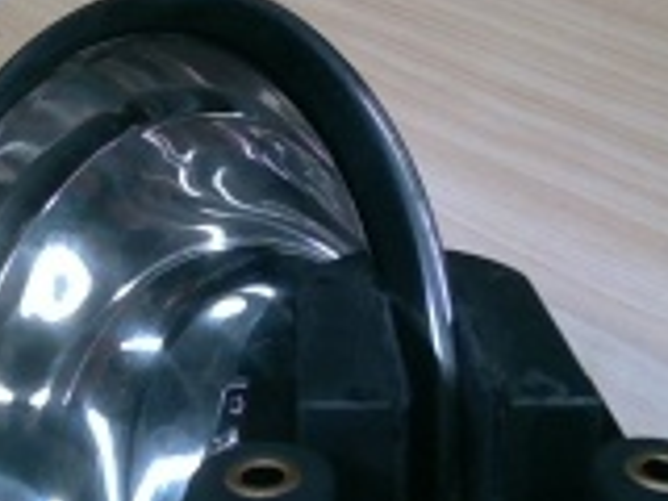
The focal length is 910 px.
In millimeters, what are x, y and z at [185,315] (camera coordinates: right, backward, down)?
(-27, -167, 12)

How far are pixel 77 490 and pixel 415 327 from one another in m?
0.103

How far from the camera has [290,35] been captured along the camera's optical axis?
0.120m

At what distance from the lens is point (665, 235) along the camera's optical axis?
1.099ft

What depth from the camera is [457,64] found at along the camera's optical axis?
0.392m

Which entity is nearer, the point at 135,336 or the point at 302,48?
the point at 302,48

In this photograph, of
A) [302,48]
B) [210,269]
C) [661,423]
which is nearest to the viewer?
[302,48]

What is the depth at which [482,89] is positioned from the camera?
0.383 m

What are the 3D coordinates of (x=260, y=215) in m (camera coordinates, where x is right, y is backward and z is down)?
(-0.013, -0.161, -0.006)

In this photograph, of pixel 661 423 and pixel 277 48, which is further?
pixel 661 423

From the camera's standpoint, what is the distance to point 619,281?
32.8 centimetres

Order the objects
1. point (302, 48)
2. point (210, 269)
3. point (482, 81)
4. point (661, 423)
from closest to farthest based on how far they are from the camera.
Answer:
point (302, 48)
point (210, 269)
point (661, 423)
point (482, 81)

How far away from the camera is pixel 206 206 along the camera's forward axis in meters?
0.166

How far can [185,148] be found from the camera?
166 millimetres

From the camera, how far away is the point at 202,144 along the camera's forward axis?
16.4 centimetres

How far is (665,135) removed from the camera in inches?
14.06

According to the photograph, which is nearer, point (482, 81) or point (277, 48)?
point (277, 48)

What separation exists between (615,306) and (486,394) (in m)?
0.258

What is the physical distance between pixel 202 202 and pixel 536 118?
236 mm

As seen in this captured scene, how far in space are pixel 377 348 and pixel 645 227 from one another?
0.909 feet

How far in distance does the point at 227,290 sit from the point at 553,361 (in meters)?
0.090

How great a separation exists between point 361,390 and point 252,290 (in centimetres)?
8.5

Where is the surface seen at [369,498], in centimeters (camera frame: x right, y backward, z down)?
(0.3, -7.7, 2.1)
